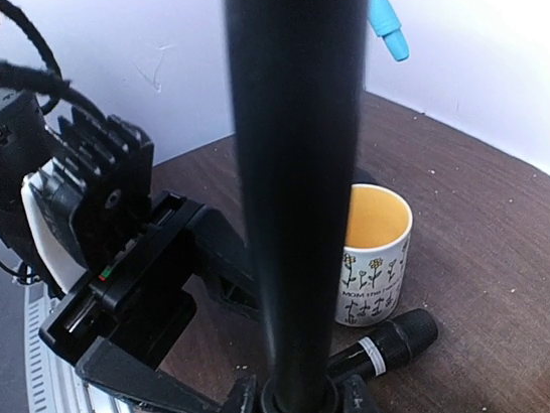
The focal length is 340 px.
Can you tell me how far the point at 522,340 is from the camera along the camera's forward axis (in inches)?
10.61

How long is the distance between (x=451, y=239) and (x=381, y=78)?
551mm

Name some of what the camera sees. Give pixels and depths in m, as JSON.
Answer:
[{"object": "flowered mug", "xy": [374, 255], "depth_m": 0.254}, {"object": "black microphone", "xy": [386, 343], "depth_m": 0.267}]

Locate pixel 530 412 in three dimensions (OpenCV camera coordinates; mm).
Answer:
(231, 191, 211)

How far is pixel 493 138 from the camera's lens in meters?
0.58

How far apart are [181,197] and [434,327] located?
243mm

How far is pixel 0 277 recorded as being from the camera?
44.6cm

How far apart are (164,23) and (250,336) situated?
0.57 meters

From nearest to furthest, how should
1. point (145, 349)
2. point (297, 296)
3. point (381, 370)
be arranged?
point (297, 296) < point (145, 349) < point (381, 370)

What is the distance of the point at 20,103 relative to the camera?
0.424 feet

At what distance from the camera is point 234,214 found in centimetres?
49.9

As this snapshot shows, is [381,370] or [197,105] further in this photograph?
[197,105]

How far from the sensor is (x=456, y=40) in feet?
1.85

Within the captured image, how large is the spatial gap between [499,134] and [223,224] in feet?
2.08

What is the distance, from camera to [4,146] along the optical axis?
12.9 cm

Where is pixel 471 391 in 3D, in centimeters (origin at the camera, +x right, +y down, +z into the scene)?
(17.9, 17.1, 24.6)

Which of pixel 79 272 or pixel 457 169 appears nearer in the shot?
pixel 79 272

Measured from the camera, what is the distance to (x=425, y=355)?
0.29 m
